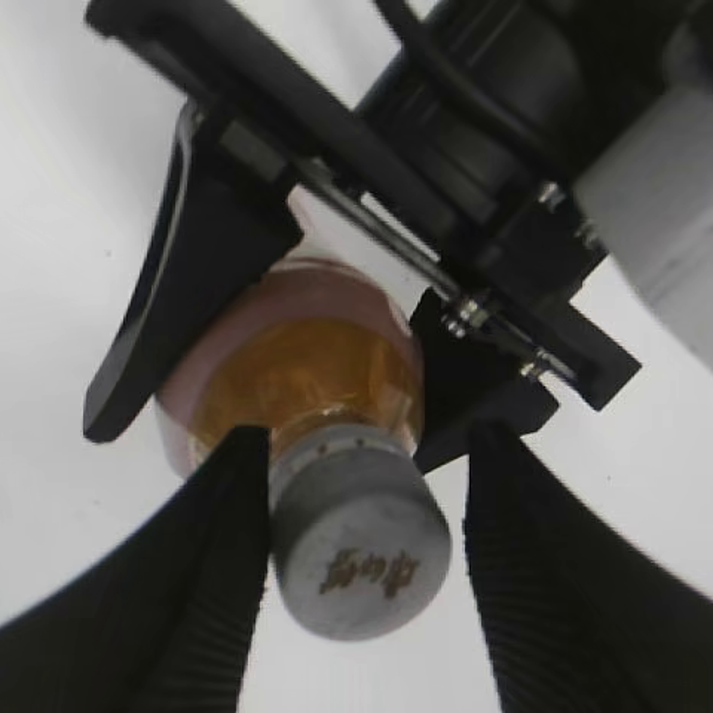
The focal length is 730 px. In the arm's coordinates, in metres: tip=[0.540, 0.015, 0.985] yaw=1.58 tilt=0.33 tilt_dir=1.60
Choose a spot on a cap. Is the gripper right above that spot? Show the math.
Cap: at (358, 550)
Going straight down, the gripper lands at: (374, 482)
Offset right in the image: about -0.006 m
Offset up in the image: about -0.004 m
Image right, in the arm's axes = (cos(yaw), sin(yaw)) = (cos(1.58), sin(1.58)) = (-0.009, 1.000)
Image up, in the arm's axes = (-sin(yaw), cos(yaw)) = (-1.000, -0.009)
Move = offset right * image right + offset up * image up = -0.006 * (-0.009, 1.000) + (-0.004) * (-1.000, -0.009) = (0.004, -0.006) m
Target = tip + move = (0.540, 0.015) + (0.004, -0.006) = (0.544, 0.009) m
Length of the move = sqrt(0.004^2 + (-0.006)^2) = 0.007 m
Lined up (within 0.02 m)? 0.007 < 0.02, so yes
